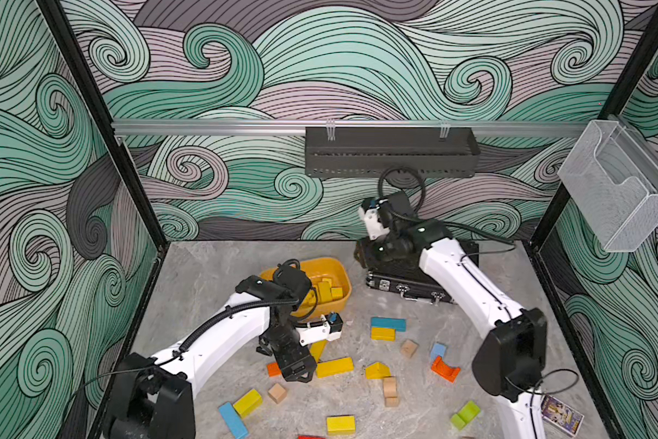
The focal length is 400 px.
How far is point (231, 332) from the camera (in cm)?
54.1
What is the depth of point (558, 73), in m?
0.89
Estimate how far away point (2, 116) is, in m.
0.68
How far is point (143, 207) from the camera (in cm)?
114.5
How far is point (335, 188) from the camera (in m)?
1.13
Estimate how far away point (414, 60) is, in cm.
87.0
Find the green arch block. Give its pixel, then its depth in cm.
(470, 410), 86.9 cm
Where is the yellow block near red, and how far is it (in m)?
(338, 425), 0.855 m
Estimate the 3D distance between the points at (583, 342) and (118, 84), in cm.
133.0
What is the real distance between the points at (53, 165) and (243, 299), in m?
0.54
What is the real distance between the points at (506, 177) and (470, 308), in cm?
65.2
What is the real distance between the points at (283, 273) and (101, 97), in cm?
63.7
